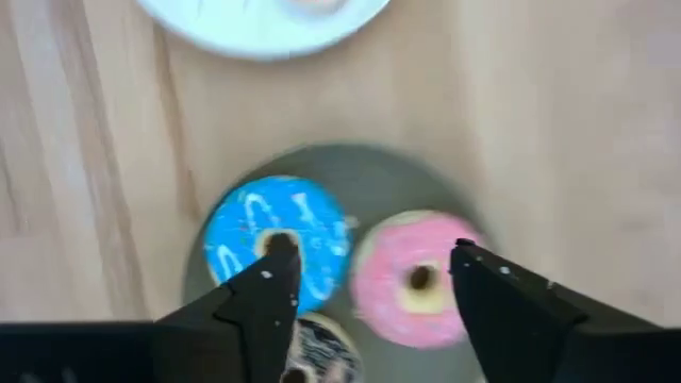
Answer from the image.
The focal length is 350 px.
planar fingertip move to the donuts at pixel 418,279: Right 31 millimetres; down 54 millimetres
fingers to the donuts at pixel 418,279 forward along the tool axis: 63 millimetres
